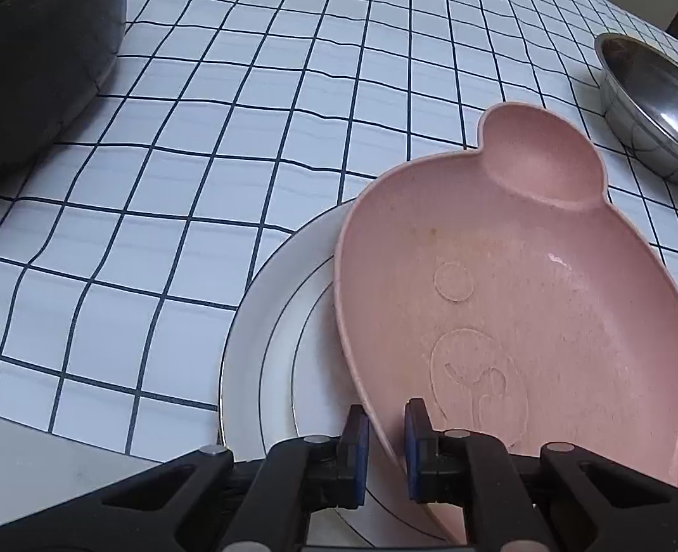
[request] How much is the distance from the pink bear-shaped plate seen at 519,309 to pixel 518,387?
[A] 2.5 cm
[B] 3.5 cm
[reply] [B] 3.5 cm
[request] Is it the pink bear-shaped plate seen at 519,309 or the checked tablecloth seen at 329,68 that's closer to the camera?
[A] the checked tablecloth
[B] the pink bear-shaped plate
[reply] [B] the pink bear-shaped plate
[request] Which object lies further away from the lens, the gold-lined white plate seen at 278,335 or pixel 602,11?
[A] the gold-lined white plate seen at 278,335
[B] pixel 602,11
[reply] [B] pixel 602,11
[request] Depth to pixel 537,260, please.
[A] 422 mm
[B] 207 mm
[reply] [B] 207 mm
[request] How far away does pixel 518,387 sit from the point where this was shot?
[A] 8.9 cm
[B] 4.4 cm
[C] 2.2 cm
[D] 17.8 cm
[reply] [D] 17.8 cm
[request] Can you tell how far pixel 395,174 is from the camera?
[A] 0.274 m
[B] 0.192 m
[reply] [B] 0.192 m
